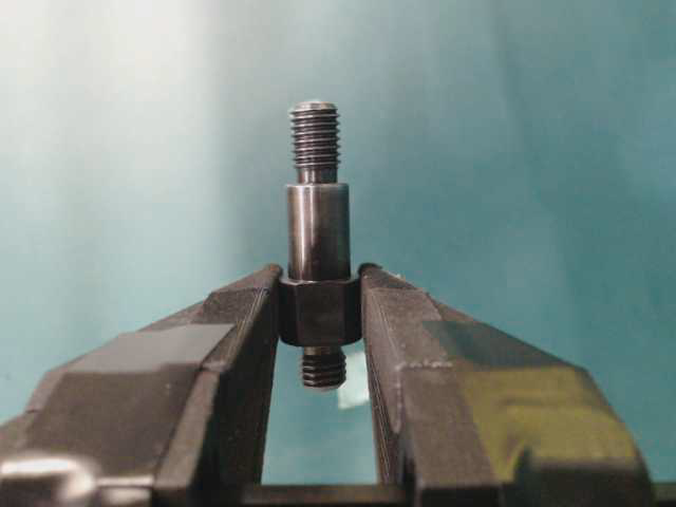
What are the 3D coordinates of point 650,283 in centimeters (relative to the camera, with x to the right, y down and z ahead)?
(9.1, 0.6, 19.8)

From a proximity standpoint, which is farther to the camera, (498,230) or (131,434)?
(498,230)

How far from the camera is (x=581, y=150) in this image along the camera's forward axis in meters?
0.204

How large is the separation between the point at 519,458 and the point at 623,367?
0.481 ft

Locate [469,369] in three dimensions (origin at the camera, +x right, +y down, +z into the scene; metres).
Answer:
(0.016, 0.012, 0.081)

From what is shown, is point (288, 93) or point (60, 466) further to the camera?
point (288, 93)

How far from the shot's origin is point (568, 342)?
0.647ft

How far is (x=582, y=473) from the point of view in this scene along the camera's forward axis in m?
0.062

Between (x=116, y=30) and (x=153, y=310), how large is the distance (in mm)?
90

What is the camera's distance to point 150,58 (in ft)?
0.714

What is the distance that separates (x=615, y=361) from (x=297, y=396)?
9.1 centimetres

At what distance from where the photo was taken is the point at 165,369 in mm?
79

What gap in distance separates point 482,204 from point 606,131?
0.140 ft

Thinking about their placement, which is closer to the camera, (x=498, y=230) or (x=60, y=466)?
(x=60, y=466)

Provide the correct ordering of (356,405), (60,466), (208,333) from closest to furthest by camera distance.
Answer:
(60,466) < (208,333) < (356,405)

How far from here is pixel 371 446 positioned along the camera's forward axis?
0.195 metres

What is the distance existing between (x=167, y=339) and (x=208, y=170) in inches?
5.08

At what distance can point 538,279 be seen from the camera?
201mm

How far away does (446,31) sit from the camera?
0.685ft

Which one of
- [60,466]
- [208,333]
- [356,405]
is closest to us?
[60,466]

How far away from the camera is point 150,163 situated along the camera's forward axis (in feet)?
0.710

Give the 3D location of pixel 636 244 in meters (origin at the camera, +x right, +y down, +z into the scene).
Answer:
(0.088, -0.006, 0.200)

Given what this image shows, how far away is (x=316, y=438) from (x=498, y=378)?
0.127m
